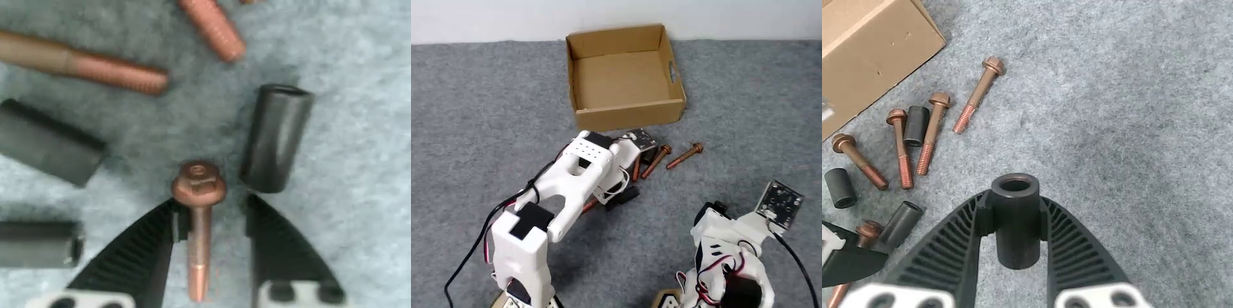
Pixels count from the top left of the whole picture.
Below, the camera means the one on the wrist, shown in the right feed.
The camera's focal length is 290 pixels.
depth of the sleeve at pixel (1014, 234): 12.1 centimeters
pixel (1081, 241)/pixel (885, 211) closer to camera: pixel (1081, 241)
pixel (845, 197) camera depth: 25.3 centimeters
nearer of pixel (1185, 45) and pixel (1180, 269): pixel (1180, 269)
